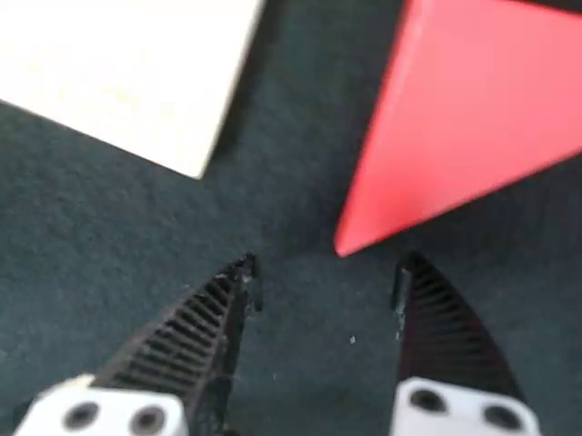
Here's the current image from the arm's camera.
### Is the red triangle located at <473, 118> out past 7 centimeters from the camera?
Yes

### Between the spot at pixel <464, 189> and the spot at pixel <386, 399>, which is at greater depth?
spot at pixel <386, 399>

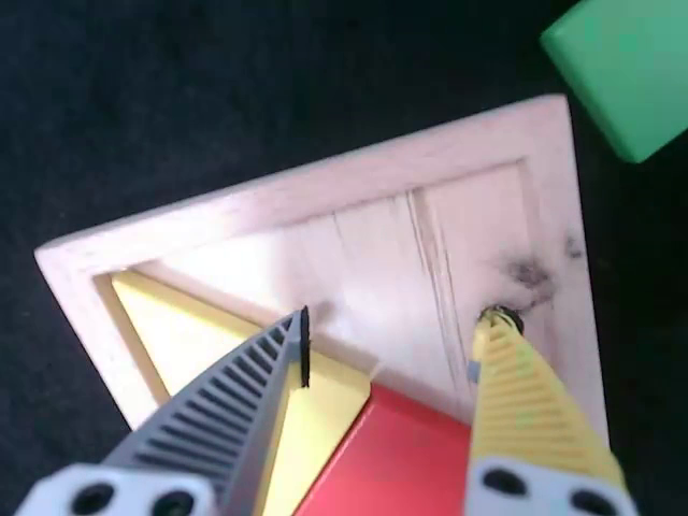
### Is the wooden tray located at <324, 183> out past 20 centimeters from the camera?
No

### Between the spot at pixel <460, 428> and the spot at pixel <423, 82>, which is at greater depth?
spot at pixel <460, 428>

